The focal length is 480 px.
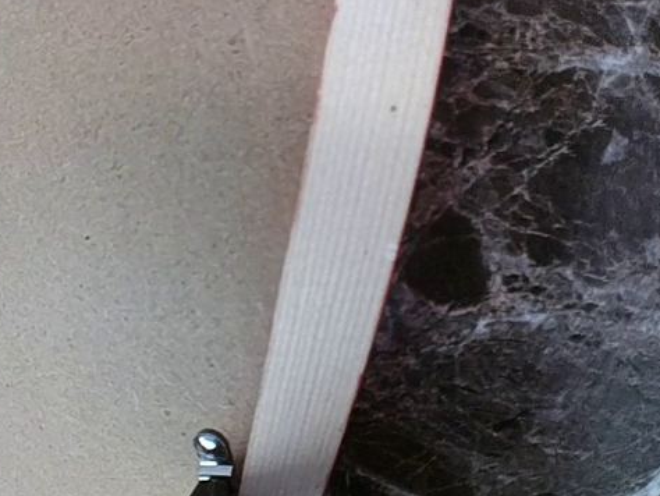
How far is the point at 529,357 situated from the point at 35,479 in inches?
5.46

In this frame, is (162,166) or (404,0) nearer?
(404,0)

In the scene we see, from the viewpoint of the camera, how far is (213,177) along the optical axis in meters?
0.085

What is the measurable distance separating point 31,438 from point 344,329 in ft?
0.330

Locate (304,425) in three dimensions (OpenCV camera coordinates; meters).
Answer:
(-0.004, 0.031, 0.080)

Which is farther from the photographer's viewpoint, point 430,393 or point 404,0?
point 430,393

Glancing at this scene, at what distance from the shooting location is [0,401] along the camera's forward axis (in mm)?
108

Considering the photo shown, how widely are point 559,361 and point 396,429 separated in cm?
3.6

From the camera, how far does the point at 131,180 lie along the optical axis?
88 mm

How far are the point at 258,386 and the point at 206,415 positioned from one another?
1.5 centimetres

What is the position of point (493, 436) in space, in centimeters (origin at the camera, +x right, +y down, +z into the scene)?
(3.5, 3.9, 9.1)

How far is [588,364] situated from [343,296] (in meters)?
0.053

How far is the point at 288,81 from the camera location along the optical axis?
0.079m

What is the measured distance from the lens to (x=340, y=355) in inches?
3.00

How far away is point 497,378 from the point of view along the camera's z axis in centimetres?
8.8

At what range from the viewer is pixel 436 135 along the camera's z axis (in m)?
0.080

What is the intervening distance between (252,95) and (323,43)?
1.6cm

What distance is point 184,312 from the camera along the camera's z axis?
0.300 ft

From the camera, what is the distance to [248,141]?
8.3 centimetres

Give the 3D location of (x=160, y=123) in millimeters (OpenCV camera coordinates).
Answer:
(-32, -24, 84)
